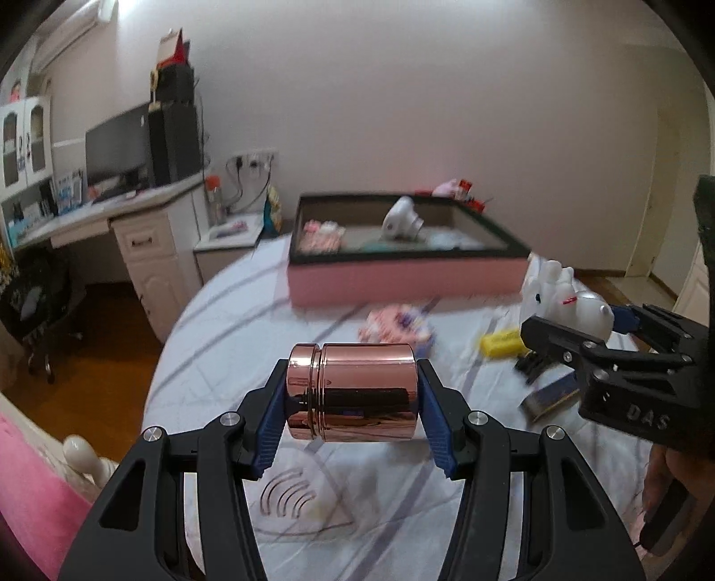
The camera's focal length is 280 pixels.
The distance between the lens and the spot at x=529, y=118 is 46.1 inches.
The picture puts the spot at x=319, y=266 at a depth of 10.0 inches.
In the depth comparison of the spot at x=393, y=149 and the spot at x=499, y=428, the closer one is the spot at x=499, y=428.
